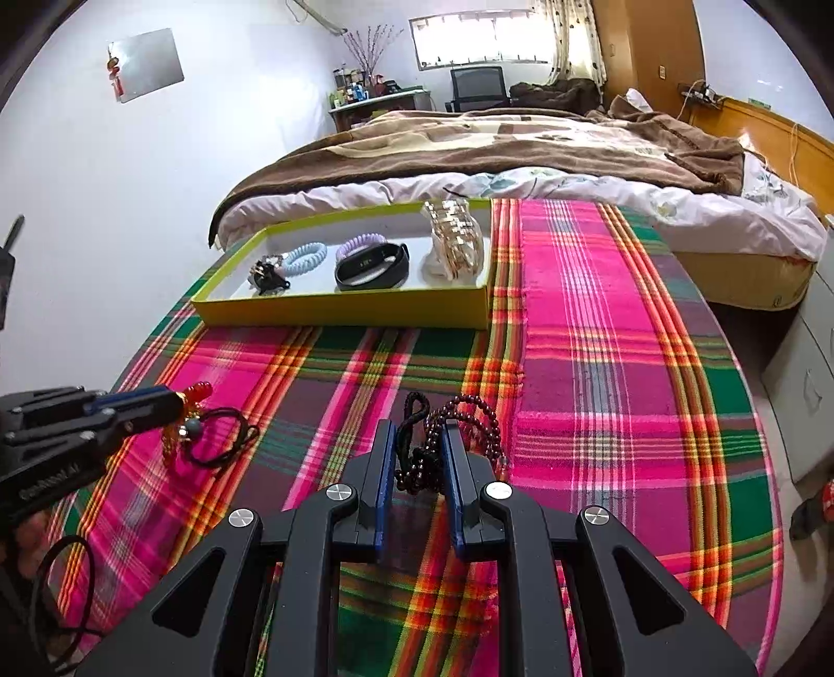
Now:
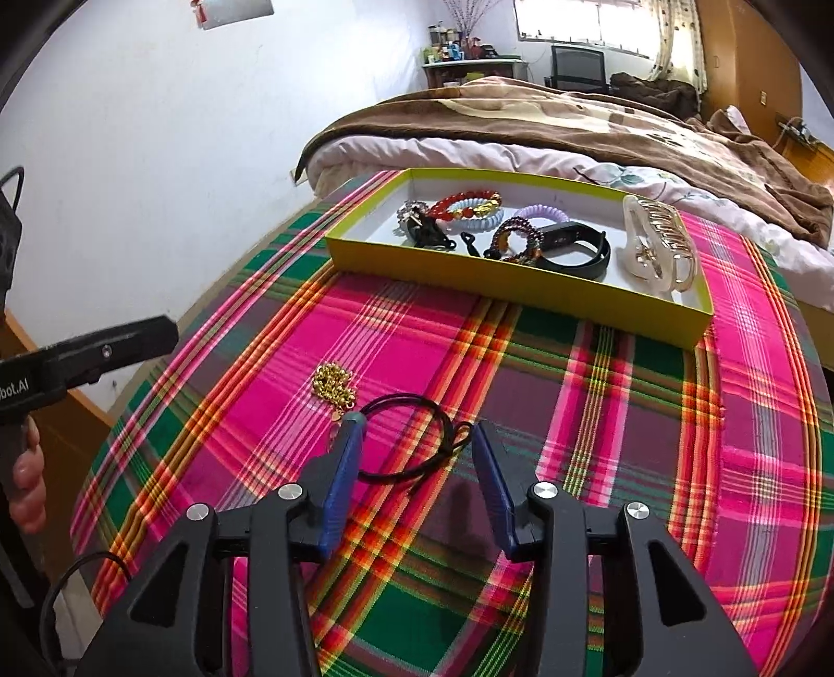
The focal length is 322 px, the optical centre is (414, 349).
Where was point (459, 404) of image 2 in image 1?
[262, 411]
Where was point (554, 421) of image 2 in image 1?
[326, 413]
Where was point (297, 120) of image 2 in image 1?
[212, 184]
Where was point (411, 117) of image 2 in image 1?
[302, 170]
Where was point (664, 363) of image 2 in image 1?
[449, 346]
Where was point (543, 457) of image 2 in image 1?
[314, 442]
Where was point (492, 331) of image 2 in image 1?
[296, 352]
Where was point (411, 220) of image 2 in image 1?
[256, 273]
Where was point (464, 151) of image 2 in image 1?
[344, 195]
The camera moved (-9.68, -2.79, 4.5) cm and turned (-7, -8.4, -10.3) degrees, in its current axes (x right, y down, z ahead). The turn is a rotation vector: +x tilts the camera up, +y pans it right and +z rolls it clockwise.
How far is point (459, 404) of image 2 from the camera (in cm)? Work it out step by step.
Match in image 1: (262, 411)
Lens distortion: too large to triangulate
Estimated depth ≈ 16.1 cm
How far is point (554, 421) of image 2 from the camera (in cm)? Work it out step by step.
Match in image 1: (326, 413)
Lens distortion: too large to triangulate
Estimated depth ≈ 14.5 cm
